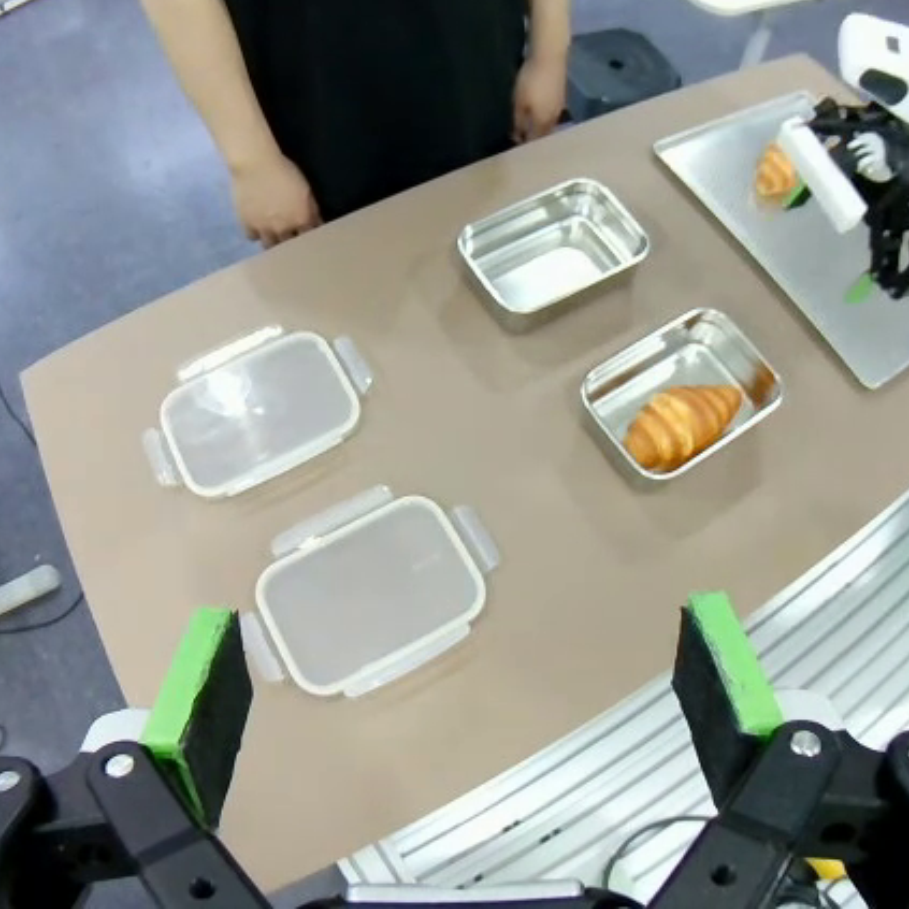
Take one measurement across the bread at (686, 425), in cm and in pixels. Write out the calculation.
Real span: about 6.8 cm
Endpoints: (663, 392), (703, 450)
Span in the image = sqrt((703 - 663)^2 + (450 - 392)^2) = 70 px
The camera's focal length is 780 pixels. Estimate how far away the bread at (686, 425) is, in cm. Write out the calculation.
Distance from the camera = focal length * real span / span in the image = 780 * 6.8 / 70 = 75.8 cm
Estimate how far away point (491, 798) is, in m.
0.72
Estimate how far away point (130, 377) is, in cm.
77.4
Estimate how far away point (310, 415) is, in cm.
75.4
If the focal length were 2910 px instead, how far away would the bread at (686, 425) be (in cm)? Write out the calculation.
Distance from the camera = focal length * real span / span in the image = 2910 * 6.8 / 70 = 282.7 cm
